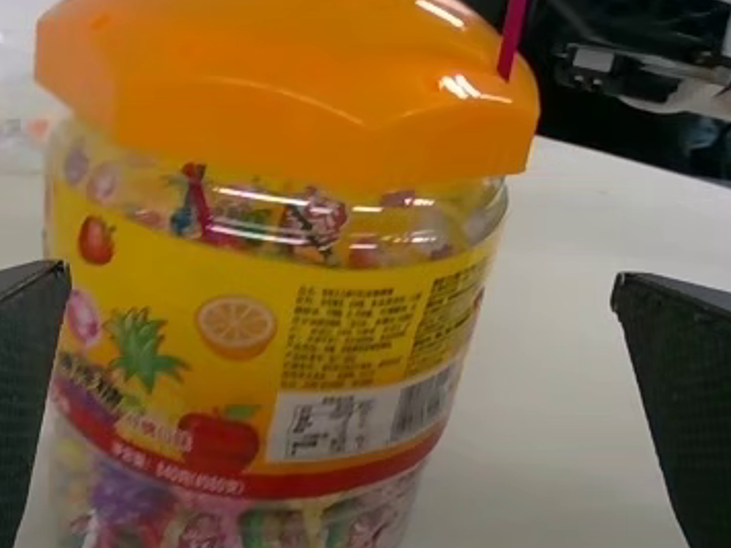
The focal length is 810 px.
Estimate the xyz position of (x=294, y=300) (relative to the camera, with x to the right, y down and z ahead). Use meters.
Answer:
(-0.016, 0.006, 0.184)

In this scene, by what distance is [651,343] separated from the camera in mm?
97

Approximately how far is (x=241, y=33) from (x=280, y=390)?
0.274ft

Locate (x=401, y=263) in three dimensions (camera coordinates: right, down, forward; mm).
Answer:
(8, -2, 188)

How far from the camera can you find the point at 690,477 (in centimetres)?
8.9

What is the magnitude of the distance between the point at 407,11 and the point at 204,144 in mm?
61

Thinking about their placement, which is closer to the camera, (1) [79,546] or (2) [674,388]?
(2) [674,388]

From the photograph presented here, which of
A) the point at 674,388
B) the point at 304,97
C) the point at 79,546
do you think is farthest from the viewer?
the point at 79,546

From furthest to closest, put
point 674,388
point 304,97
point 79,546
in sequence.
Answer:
point 79,546, point 304,97, point 674,388

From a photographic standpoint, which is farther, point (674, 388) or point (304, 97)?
point (304, 97)

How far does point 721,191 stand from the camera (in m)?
0.794

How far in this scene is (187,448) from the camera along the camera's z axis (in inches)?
8.08

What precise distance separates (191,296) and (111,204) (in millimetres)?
29

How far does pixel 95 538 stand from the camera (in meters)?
0.238

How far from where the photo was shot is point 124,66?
169 mm

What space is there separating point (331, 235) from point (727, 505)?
111mm

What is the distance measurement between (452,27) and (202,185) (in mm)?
72

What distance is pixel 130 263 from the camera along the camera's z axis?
18.5 centimetres

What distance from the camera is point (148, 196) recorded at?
0.594 ft

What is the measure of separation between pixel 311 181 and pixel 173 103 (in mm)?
34

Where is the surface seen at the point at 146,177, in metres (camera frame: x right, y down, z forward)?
(-0.050, -0.022, 0.181)

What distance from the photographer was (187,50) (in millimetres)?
167
